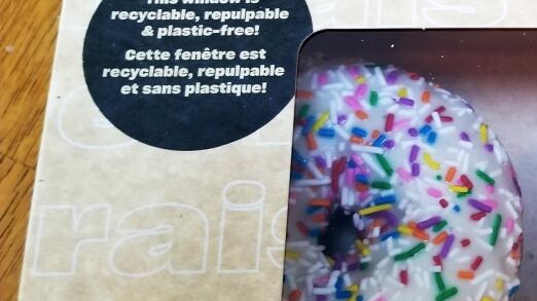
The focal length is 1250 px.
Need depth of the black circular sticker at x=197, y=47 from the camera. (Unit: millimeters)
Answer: approximately 278 mm
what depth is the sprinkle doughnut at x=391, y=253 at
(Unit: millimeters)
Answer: approximately 287 mm
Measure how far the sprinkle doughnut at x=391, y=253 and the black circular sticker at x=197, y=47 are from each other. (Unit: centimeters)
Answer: approximately 6.4 cm
